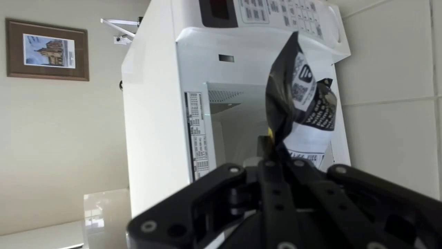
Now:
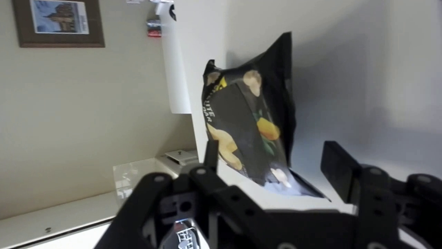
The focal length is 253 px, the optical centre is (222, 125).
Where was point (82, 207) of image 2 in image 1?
[46, 235]
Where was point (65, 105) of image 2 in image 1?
[43, 133]
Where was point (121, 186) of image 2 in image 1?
[90, 215]
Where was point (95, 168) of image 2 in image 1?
[65, 196]
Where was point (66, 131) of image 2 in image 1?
[41, 157]
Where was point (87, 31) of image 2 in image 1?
[73, 66]
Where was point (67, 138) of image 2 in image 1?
[40, 165]
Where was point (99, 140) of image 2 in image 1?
[73, 168]
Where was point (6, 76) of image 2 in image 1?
out of view
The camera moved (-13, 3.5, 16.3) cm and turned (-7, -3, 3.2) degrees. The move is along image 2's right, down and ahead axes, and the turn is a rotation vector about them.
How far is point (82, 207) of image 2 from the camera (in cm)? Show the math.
Same point in image 1: (46, 235)
Lens distortion: small
With the camera's turn undone = (46, 235) rotated by (7, 3, -3.2) degrees = (77, 205)
Parallax in x = 77 - 82 = -5 px, too small to triangulate
Estimated depth ≈ 185.9 cm
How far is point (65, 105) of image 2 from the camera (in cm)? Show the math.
Same point in image 1: (43, 133)
Lens distortion: small
With the camera's turn undone = (43, 133) rotated by (7, 3, -3.2) degrees = (62, 112)
Parallax in y = 112 - 105 = 7 px, too small to triangulate
Estimated depth ≈ 198.5 cm
